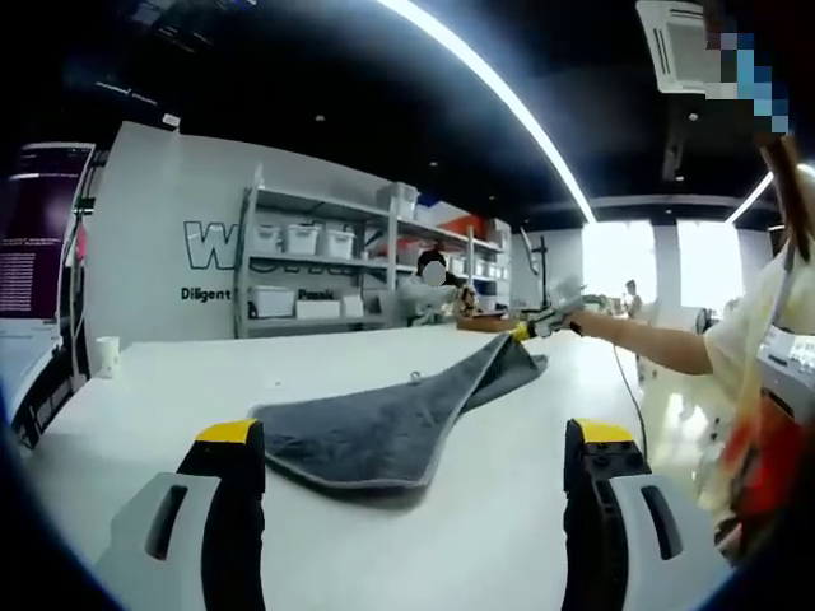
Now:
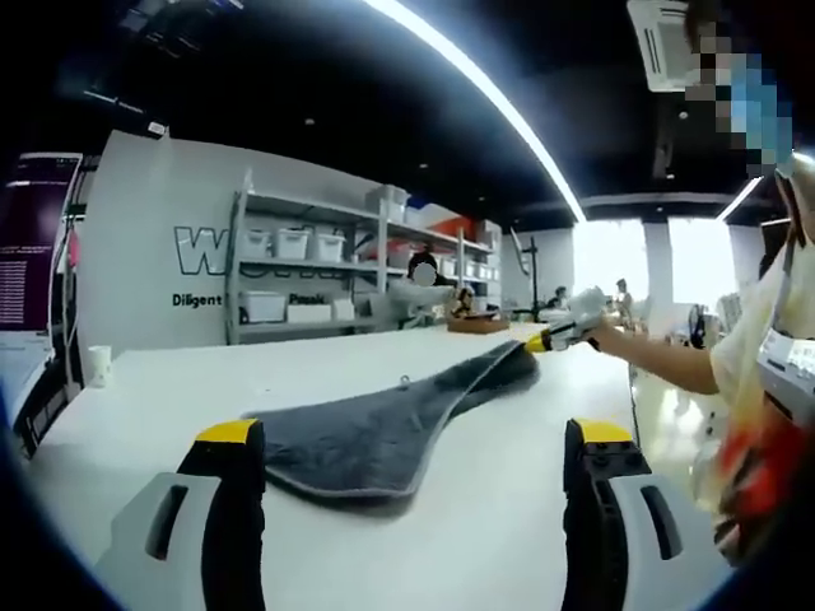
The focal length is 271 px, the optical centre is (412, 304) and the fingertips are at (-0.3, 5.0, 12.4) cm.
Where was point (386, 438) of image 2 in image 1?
[399, 432]
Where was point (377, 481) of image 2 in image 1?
[390, 473]
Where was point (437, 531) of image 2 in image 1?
[450, 523]
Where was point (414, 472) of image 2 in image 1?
[427, 465]
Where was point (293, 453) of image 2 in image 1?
[305, 446]
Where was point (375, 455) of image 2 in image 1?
[388, 448]
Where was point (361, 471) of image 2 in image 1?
[374, 464]
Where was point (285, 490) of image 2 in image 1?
[297, 482]
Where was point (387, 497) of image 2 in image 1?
[401, 487]
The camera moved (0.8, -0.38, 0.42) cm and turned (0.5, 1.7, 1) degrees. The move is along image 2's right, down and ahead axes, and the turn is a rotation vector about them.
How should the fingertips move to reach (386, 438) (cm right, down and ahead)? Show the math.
In image 1: (399, 432)
Lens distortion: small
With the camera's turn undone = (399, 432) rotated by (-0.5, -1.7, -1) degrees = (393, 435)
Shift in x = 393 - 386 = 7 px, too small to triangulate
Depth ≈ 32.0 cm
Right of the camera ≈ -3.4 cm
Down from the camera ≈ 17.4 cm
From the fingertips = (right, down, depth) - fingertips = (-3.4, 17.4, 32.0) - (-0.3, 5.0, 12.4) = (-3.1, 12.4, 19.6) cm
Is that point where the fingertips would close? no
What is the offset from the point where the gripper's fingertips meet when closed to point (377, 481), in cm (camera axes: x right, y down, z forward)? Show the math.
In image 1: (390, 473)
Lens distortion: too large to triangulate
Depth ≈ 22.5 cm
Right of the camera ≈ -3.5 cm
Down from the camera ≈ 17.6 cm
From the fingertips = (right, down, depth) - fingertips = (-3.5, 17.6, 22.5) - (-0.3, 5.0, 12.4) = (-3.2, 12.6, 10.1) cm
Is that point where the fingertips would close? no
